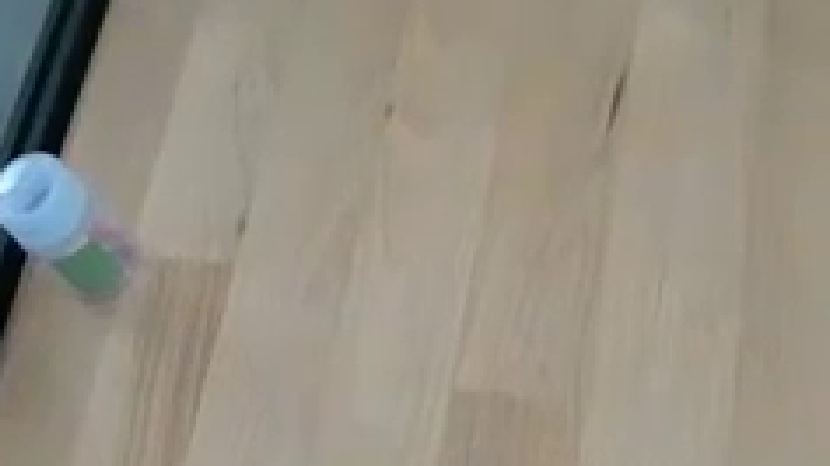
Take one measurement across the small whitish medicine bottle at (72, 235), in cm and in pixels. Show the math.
Actual size ≈ 6.7 cm
Edge pixels: (4, 167), (123, 286)
Apparent size = √((123 − 4)² + (286 − 167)²) = 168 px
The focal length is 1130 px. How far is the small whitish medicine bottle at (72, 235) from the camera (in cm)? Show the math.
Depth = focal length × actual size ÷ apparent size = 1130 × 6.7 ÷ 168 = 45.1 cm
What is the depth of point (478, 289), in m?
0.42
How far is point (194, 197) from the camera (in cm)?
47.0
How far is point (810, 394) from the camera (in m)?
0.37
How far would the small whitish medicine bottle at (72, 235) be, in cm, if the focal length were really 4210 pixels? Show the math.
Depth = focal length × actual size ÷ apparent size = 4210 × 6.7 ÷ 168 = 167.9 cm
